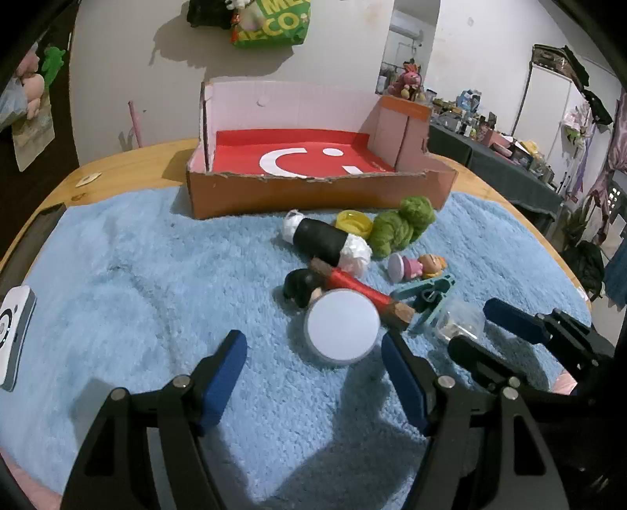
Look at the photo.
The depth gap between the small doll at column 417, row 267 and the farther yellow cap at column 355, row 222 is 2.6 cm.
From the camera's viewpoint, the farther of the black-and-white roll at column 329, row 239 and the round white-lidded jar at column 343, row 328 is the black-and-white roll.
A straight line from the round white-lidded jar at column 343, row 328 to the teal clip at column 427, row 294 would be 7.7 cm long.
From the camera's viewpoint, the closer of the spot at column 310, row 432 and the blue fluffy mat at column 137, row 275 is the spot at column 310, row 432.
Seen from the camera, the teal clip at column 427, row 294 lies at a depth of 15.1 cm.
In this image, the depth of the spot at column 314, row 72 is roughly 88.4 cm.
